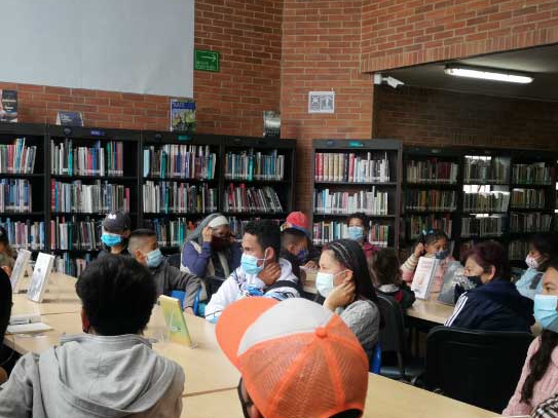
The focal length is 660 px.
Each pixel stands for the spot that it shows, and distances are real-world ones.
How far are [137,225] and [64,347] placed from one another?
5.55m

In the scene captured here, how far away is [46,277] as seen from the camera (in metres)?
4.43

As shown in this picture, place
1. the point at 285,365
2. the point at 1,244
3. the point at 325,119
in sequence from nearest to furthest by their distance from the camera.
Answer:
the point at 285,365 → the point at 1,244 → the point at 325,119

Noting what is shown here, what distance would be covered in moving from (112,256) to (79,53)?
578 centimetres

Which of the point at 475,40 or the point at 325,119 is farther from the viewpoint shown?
the point at 325,119

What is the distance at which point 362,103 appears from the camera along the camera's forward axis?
8.48 metres

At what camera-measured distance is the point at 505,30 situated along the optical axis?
267 inches

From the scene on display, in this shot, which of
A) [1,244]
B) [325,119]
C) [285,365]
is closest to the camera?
[285,365]

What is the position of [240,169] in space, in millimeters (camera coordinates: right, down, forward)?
(-470, -481, 8147)

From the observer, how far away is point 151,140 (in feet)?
24.4

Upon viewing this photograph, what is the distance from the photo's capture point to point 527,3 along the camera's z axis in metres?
6.58

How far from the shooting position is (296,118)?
29.0 feet

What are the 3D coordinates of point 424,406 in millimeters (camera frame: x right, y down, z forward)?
(545, 738, 2473)

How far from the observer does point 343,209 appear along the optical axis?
8.32 metres

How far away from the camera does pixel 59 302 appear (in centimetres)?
444

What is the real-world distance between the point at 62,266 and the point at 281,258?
11.8 feet

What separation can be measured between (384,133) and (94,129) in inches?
153

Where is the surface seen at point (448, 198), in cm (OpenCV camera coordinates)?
(233, -14, 915)

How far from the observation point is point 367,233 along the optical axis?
7143 mm

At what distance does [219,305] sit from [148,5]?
505 centimetres

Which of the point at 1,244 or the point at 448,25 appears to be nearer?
the point at 1,244

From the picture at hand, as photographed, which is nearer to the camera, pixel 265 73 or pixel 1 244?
pixel 1 244

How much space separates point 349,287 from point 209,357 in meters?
0.75
